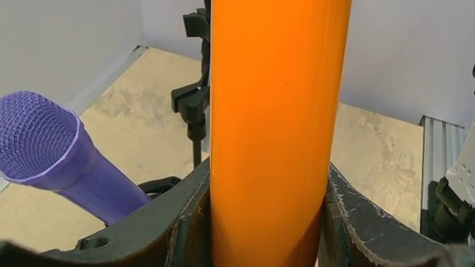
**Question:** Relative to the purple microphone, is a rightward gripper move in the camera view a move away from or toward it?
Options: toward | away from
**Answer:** away from

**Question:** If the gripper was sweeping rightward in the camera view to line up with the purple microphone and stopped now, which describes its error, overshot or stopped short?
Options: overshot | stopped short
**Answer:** overshot

